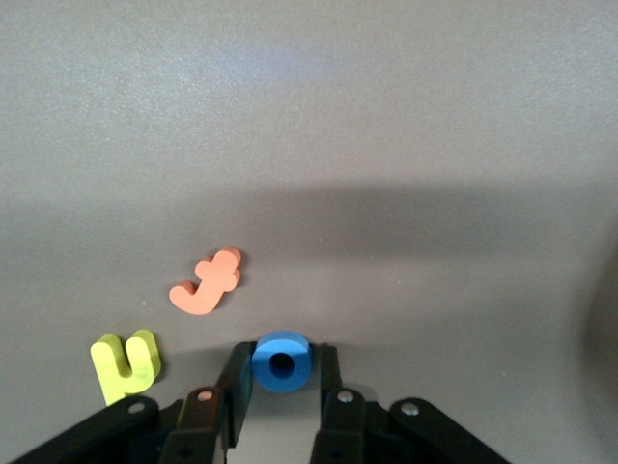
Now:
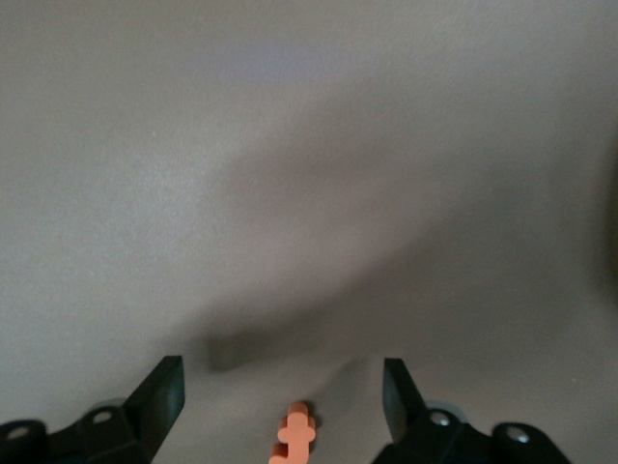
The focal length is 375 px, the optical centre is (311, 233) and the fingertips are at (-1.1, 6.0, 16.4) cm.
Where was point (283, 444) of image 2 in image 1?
[195, 281]
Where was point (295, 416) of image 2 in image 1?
[226, 254]
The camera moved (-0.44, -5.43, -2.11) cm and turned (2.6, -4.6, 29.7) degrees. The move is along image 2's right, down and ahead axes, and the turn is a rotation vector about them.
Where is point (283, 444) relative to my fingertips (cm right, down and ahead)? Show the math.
Same point in image 1: (195, 281)
Lens distortion: small
With the camera's turn undone = (195, 281) rotated by (-2.6, 4.6, -29.7) degrees = (268, 340)
Parallax in y = 340 - 444 = -104 px
Pixels from centre = 340 - 233 = 107 px
Depth = (focal length * move down - pixels from centre * move ahead) / parallax = (375 * (-5.43) - 107 * (-2.11)) / (-104) = (-2036.25 - (-225.77)) / (-104) = -1810.48 / (-104) = 17.4 cm
Right of the camera = (x - centre x) * depth / focal length = (283 - 311) * 17.4 / 375 = -1.3 cm
Down from the camera = (y - centre y) * depth / focal length = (444 - 233) * 17.4 / 375 = 9.8 cm
Offset = (right, down, depth) - fingertips = (-1.3, 9.8, 17.4) - (-1.1, 6.0, 16.4) = (-0.2, 3.8, 1.0) cm
Between the fingers? no
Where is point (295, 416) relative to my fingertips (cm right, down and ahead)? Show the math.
Same point in image 1: (226, 254)
Lens distortion: small
With the camera's turn undone = (226, 254) rotated by (-2.6, 4.6, -29.7) degrees = (281, 302)
Parallax in y = 302 - 416 = -114 px
Pixels from centre = 302 - 233 = 69 px
Depth = (focal length * move down - pixels from centre * move ahead) / parallax = (375 * (-5.43) - 69 * (-2.11)) / (-114) = (-2036.25 - (-145.59)) / (-114) = -1890.66 / (-114) = 16.6 cm
Right of the camera = (x - centre x) * depth / focal length = (295 - 311) * 16.6 / 375 = -0.7 cm
Down from the camera = (y - centre y) * depth / focal length = (416 - 233) * 16.6 / 375 = 8.1 cm
Offset = (right, down, depth) - fingertips = (-0.7, 8.1, 16.6) - (-1.1, 6.0, 16.4) = (0.4, 2.1, 0.2) cm
Between the fingers? no
